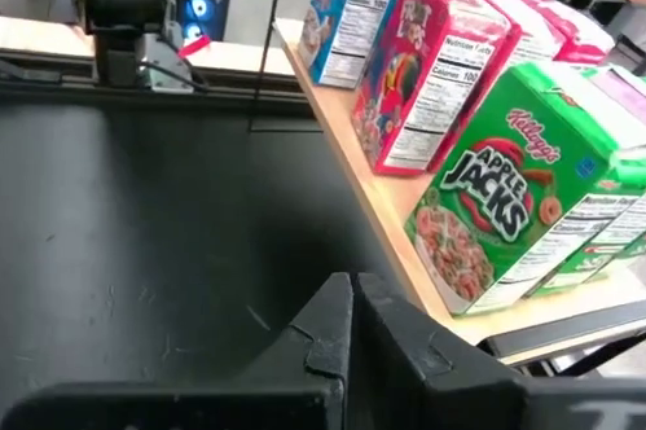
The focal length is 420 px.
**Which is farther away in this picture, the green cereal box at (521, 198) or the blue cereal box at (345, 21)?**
the blue cereal box

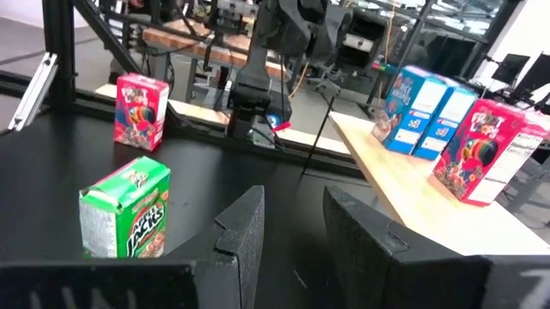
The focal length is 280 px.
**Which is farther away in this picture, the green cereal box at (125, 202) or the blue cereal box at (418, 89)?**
the blue cereal box

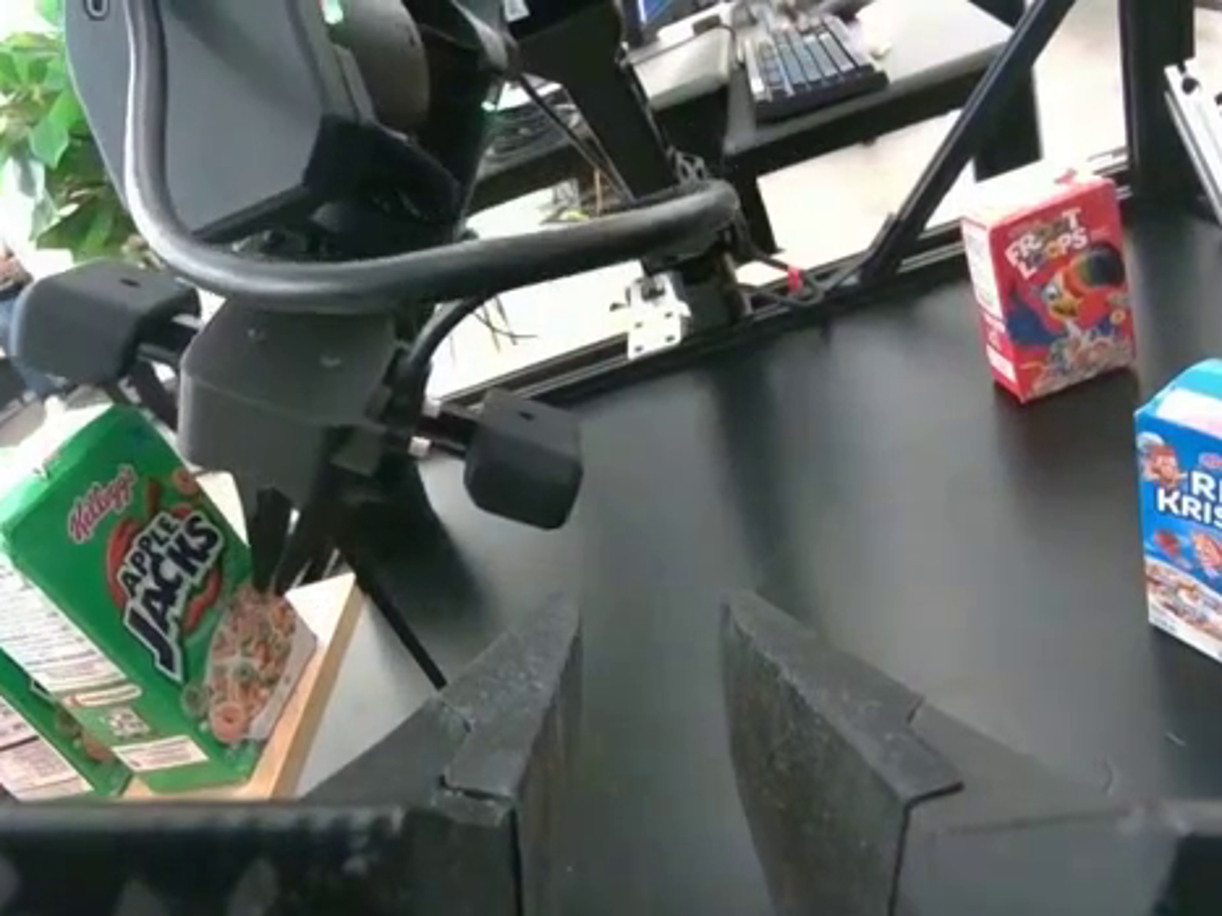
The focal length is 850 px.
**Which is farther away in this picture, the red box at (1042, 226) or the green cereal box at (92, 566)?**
the red box

